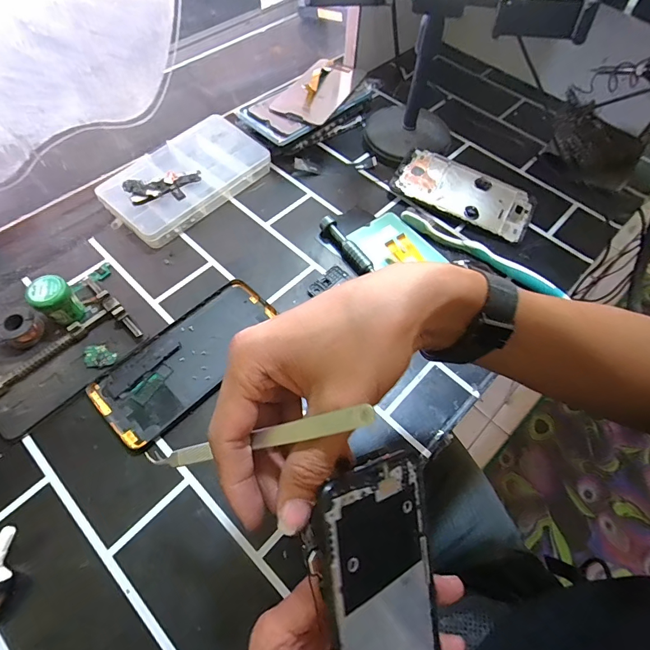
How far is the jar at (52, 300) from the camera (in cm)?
34.7
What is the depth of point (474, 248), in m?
0.404
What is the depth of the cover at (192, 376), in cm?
34.7
